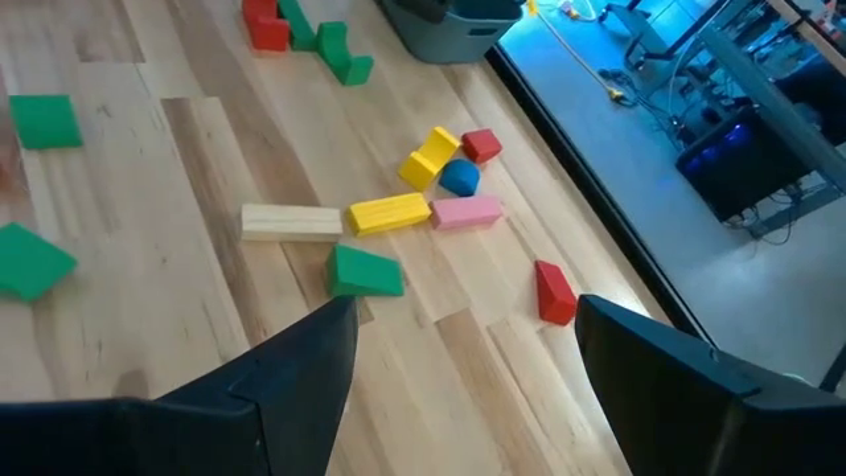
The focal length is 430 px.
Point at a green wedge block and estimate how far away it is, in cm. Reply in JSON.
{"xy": [365, 275], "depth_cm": 31.8}
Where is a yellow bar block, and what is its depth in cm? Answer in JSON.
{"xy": [442, 144], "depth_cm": 42.2}
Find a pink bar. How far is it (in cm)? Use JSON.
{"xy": [473, 210], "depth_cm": 40.8}
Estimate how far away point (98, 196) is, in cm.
28.2
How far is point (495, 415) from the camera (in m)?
0.33
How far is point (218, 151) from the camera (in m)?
0.34
